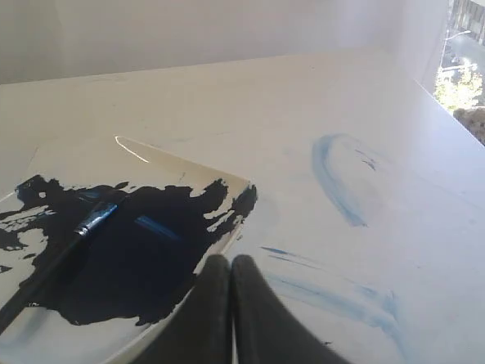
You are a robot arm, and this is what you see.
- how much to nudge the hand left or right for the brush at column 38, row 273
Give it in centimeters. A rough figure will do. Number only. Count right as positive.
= -15
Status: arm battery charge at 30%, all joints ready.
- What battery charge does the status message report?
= 30%
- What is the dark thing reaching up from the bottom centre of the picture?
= The gripper's fingers
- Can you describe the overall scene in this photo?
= A pale tabletop has a few smeared streaks on its right side. On the left is a shallow, light-coloured tray with a patchy black area and a long, dark-handled object lying across it. Dark gripper fingers reach in from the bottom edge.
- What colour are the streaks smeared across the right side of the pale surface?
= The streaks are light blue.
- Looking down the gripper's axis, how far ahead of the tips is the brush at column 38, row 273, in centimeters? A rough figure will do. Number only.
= 18
